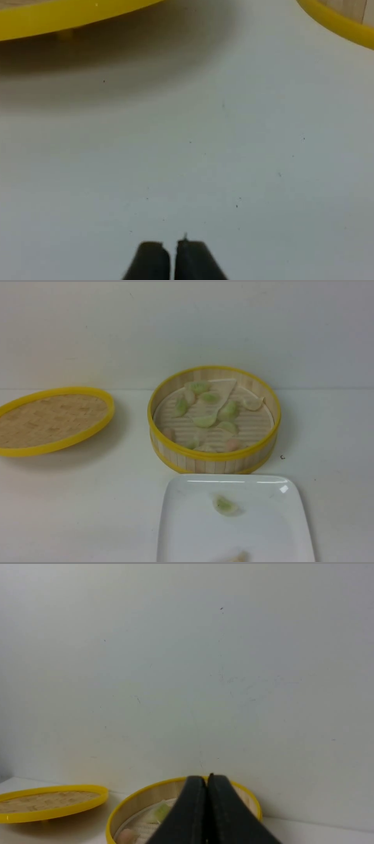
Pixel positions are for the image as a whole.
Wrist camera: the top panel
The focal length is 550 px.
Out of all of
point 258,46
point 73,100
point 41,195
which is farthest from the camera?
point 258,46

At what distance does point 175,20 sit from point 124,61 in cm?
7.1

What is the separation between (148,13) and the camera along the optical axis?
469 mm

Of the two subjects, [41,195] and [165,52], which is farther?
[165,52]

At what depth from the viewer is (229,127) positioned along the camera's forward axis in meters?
0.354

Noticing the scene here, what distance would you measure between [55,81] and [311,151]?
18.6cm

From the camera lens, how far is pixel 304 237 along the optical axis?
28.8cm

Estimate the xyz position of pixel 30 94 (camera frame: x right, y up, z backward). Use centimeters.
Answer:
(-11.0, 3.2, -38.4)

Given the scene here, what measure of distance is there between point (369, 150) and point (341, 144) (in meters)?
0.016

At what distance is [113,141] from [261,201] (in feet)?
0.330

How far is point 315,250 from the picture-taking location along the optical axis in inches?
11.11

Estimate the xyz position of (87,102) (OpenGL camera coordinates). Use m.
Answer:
(-0.068, 0.026, -0.375)

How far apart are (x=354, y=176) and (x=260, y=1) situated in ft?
0.711

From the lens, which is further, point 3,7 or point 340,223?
point 3,7

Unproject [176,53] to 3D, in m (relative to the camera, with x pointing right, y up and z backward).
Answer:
(-0.008, 0.066, -0.421)

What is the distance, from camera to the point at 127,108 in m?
0.370

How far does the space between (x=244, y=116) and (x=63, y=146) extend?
119mm

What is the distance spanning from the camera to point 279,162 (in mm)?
330

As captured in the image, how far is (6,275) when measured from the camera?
0.269 meters

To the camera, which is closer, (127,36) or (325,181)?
(325,181)

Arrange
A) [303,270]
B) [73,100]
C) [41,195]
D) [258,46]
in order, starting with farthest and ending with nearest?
[258,46]
[73,100]
[41,195]
[303,270]

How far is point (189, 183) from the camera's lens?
0.317 m

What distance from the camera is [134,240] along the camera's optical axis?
0.286m
